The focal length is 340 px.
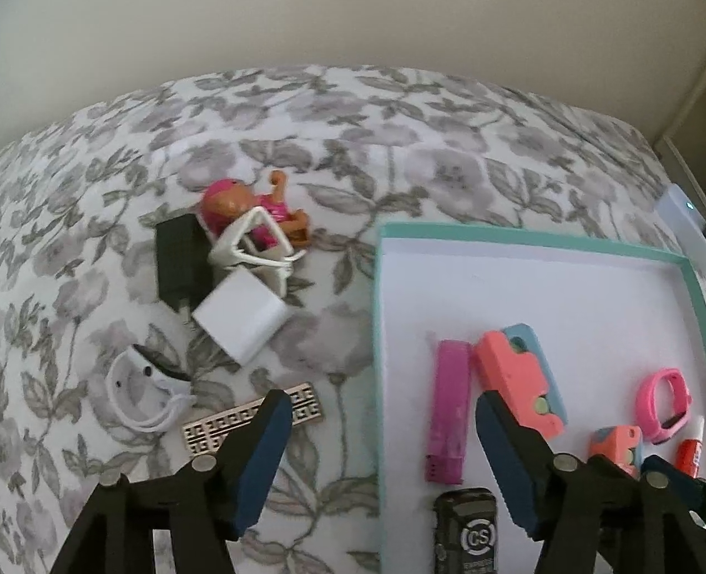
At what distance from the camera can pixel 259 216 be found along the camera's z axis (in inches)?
7.04

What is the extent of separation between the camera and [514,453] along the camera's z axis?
0.074 meters

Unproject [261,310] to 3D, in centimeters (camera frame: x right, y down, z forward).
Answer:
(-4.9, 1.2, 17.9)

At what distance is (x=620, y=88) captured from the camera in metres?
0.328

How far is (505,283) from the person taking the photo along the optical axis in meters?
0.211

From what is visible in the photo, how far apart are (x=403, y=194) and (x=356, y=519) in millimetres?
219

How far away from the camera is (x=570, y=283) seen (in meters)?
0.211

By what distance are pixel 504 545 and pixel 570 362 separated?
0.401 ft

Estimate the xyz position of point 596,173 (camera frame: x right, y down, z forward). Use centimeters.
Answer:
(24.9, -12.4, 27.5)

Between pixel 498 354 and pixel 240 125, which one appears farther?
pixel 240 125

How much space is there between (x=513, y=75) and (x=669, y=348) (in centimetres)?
38.4

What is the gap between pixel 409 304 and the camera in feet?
0.670

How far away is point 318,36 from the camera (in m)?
0.347

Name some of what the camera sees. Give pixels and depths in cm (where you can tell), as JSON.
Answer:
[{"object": "white block", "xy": [242, 315], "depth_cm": 17.7}, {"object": "doll", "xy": [250, 204]}, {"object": "white clip", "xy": [250, 249]}, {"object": "black adapter", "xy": [178, 260], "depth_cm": 18.0}, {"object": "bedspread", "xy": [328, 110], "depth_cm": 30.2}, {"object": "patterned strip", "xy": [308, 407], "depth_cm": 16.6}]

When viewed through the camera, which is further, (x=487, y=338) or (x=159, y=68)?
(x=159, y=68)

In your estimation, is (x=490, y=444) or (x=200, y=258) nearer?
(x=490, y=444)

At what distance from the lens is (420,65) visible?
1.212 ft

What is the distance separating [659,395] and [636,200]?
8.45 inches
